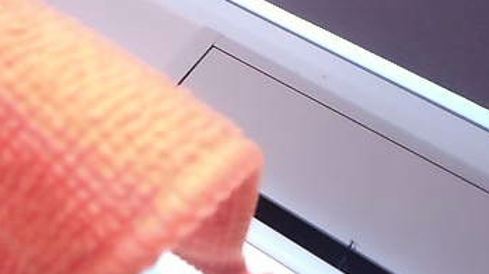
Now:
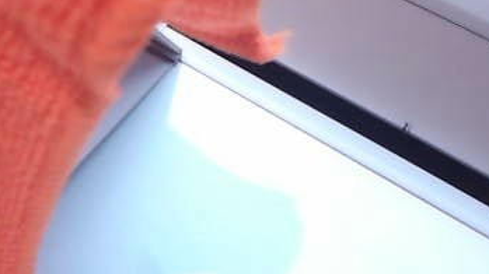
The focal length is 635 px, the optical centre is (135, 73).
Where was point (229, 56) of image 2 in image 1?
hidden
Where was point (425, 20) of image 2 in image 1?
[384, 147]
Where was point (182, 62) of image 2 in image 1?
hidden
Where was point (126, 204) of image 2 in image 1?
out of view
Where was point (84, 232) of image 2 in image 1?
out of view
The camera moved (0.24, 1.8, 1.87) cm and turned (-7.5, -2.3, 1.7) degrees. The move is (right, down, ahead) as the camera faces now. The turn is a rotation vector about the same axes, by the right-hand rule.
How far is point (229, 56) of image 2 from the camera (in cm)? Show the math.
In image 1: hidden, so can't triangulate
Depth ≈ 31.2 cm
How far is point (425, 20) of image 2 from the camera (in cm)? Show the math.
In image 1: (384, 147)
Lens distortion: small
Corrected for the turn = (384, 147) rotated by (7.5, 2.3, -1.7) degrees = (413, 56)
Parallax in y = 56 - 20 = 36 px
Pixels from centre = 56 - 73 = -17 px
Depth = (focal length · move down - pixels from centre · move ahead) / parallax = (635 · 1.8 - (-17) · 1.87) / 36 = (1143 - (-31.79)) / 36 = 1174.79 / 36 = 32.6 cm
